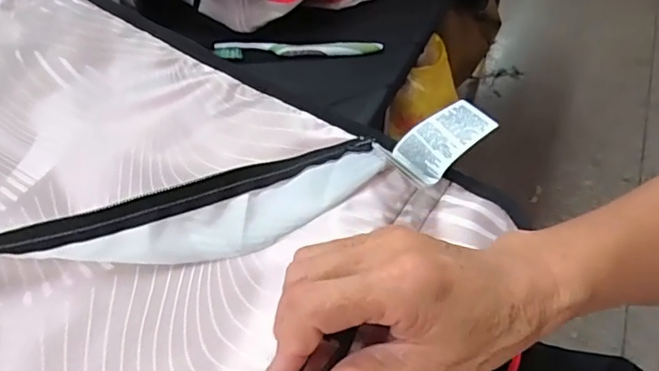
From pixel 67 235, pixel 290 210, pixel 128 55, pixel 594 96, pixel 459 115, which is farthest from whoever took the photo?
pixel 594 96

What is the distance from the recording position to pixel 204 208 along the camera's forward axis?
1.031 ft

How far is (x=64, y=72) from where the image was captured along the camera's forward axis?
1.379 feet

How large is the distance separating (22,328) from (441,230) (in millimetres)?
242

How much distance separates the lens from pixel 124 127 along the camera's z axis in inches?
15.79

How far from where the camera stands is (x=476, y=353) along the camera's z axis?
9.02 inches

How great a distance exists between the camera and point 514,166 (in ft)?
5.082

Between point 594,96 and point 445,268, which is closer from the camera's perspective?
point 445,268

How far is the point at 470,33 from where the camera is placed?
46.42 inches

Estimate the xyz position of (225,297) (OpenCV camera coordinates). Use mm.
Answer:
(-56, 60, 286)

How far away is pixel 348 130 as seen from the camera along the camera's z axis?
392 mm

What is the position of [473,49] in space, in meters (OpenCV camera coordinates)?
(0.330, -0.311, 1.215)

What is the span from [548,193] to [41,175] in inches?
52.59

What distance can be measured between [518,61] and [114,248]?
176.4cm

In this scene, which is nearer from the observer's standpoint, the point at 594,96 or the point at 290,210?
the point at 290,210

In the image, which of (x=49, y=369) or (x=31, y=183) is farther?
(x=31, y=183)

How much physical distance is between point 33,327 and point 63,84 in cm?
21.4

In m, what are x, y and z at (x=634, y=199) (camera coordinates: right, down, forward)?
(0.171, 0.008, 0.298)

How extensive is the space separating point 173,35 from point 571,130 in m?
1.497

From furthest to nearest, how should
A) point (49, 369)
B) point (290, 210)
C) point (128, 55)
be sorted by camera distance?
point (128, 55) > point (290, 210) > point (49, 369)

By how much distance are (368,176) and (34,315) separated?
0.212 m

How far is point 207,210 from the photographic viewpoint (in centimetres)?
31.5

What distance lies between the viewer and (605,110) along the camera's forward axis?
168.8 centimetres
